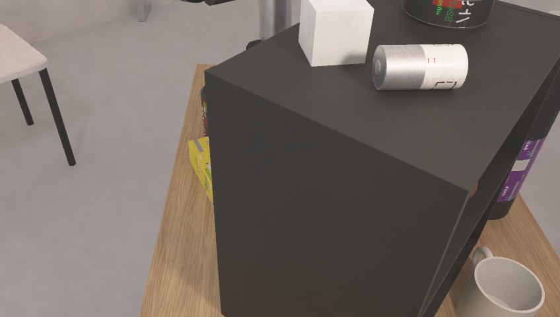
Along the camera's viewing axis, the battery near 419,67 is 0.33 meters out.
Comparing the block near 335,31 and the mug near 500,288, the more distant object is the mug.
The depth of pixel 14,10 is 2.51 meters.
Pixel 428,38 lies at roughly 0.43 meters from the camera.
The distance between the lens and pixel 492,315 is 0.53 meters.
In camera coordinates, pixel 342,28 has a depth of 0.36 meters.
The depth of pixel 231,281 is 0.52 meters.
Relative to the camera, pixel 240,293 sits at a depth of 0.52 meters.
